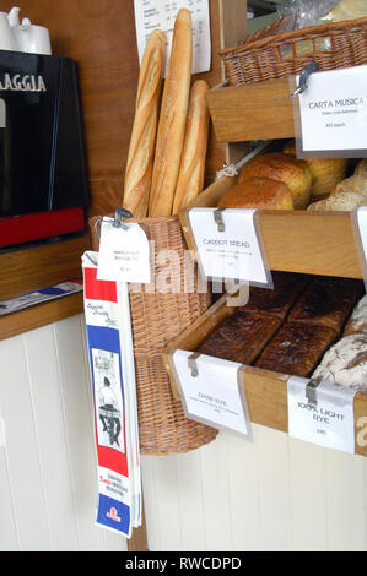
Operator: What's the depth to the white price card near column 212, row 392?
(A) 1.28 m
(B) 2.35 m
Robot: (A)
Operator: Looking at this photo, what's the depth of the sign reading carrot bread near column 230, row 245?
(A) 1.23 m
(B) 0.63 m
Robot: (A)
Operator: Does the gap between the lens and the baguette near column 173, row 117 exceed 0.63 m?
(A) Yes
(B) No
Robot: (A)
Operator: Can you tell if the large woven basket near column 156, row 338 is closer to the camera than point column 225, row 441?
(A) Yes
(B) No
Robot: (A)
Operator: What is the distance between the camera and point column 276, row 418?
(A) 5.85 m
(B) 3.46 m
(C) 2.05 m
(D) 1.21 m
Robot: (D)
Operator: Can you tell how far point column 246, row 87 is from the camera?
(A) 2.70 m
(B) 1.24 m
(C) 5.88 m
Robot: (B)
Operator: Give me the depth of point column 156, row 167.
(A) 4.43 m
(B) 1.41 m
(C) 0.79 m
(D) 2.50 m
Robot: (B)
